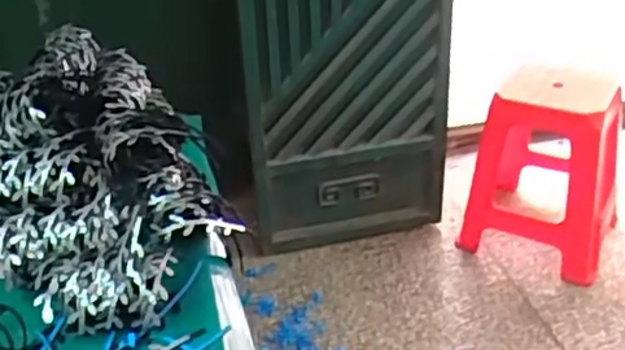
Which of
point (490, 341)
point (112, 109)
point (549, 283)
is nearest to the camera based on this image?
point (112, 109)

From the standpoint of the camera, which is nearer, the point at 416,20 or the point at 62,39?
the point at 62,39

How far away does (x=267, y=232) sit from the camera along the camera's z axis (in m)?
2.036

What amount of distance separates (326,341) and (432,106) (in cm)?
66.4

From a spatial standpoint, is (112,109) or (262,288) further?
(262,288)

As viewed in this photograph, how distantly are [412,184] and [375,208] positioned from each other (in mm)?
121

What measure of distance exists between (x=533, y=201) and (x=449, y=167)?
257 millimetres

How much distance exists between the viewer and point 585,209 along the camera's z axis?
1.978 meters

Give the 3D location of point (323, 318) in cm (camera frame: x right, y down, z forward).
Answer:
(2.5, 35.5, 187.4)

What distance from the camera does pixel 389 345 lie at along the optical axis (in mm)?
1812

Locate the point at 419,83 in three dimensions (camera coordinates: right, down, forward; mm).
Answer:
(276, -239, 1955)

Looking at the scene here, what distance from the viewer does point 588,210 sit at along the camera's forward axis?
1.978m

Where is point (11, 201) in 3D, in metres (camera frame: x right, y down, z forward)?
(-0.365, 0.033, 0.868)

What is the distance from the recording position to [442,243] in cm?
214.5

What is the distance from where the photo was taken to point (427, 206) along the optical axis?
7.127ft

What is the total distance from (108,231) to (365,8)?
1170mm

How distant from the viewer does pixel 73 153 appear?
0.906 meters

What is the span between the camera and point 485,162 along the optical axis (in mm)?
1998

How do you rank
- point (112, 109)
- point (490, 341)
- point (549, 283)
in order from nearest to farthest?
1. point (112, 109)
2. point (490, 341)
3. point (549, 283)

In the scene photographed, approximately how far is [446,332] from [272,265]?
47.8 cm

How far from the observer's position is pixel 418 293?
195.7 cm

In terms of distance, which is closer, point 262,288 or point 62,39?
point 62,39

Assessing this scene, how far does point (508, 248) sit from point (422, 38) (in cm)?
64.6
